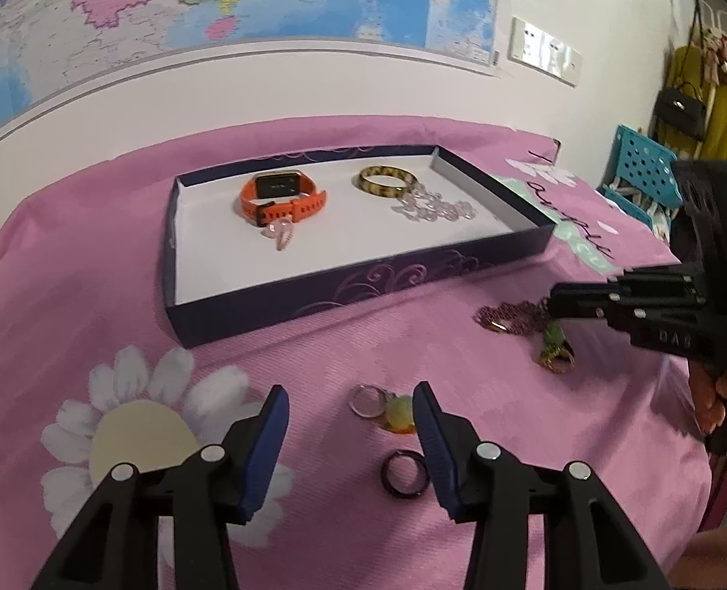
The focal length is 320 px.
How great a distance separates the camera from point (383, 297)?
19.7 centimetres

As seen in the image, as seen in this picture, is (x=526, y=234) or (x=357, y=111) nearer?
(x=526, y=234)

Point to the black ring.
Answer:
[404,475]

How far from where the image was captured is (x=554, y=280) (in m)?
0.231

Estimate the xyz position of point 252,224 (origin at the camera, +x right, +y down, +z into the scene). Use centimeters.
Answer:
(-8.9, -5.7, 24.3)

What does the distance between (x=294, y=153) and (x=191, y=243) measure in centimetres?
14.1

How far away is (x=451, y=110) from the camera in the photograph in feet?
1.466

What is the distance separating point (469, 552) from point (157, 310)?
21.2 cm

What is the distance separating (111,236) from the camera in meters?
0.224

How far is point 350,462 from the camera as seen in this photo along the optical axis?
0.122 m

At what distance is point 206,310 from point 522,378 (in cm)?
17.3

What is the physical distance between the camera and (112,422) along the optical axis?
11.4 cm

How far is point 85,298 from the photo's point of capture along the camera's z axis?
16.9cm

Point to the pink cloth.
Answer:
[61, 286]

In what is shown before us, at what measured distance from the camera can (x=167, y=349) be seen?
0.152m

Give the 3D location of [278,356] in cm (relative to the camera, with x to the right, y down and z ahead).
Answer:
(-4.4, 3.2, 15.9)

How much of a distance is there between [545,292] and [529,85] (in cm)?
50.4

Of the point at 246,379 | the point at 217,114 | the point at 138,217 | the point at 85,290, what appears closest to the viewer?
the point at 246,379

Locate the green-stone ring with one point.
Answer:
[395,411]

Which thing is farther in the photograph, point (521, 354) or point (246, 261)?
point (246, 261)
